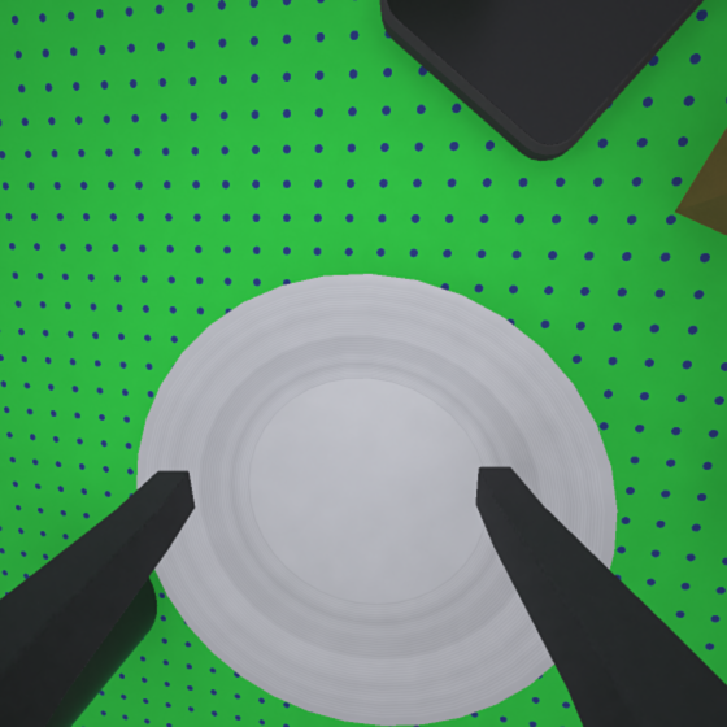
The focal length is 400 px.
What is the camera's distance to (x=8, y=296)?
14.6 cm

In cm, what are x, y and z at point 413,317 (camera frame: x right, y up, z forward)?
(1.4, 1.3, 11.1)

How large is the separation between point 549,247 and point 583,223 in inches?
0.43

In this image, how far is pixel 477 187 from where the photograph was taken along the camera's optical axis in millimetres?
118

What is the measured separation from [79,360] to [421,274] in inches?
5.02

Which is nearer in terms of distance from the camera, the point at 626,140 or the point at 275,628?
the point at 626,140

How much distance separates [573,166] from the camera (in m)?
0.114

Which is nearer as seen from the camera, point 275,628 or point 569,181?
point 569,181

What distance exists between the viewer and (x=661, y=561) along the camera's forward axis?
0.128 metres

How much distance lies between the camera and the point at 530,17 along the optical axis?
10.2 cm

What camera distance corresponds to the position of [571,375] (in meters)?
0.123

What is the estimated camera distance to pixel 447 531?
5.19 inches

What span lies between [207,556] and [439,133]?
0.156 metres

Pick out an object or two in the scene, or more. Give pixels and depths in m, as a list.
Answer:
- plate (368, 495): 0.134 m

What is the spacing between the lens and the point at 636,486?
12.5cm

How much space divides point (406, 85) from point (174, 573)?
0.562 ft

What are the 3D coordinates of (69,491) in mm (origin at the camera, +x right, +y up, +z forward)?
(-116, -50, 156)
